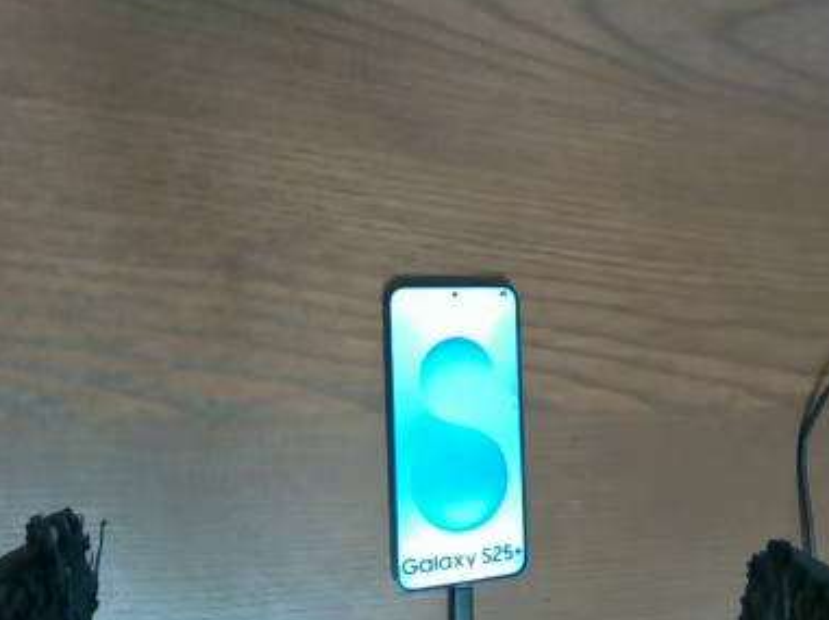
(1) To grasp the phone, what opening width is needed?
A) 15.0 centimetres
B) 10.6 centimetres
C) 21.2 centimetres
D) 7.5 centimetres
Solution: D) 7.5 centimetres
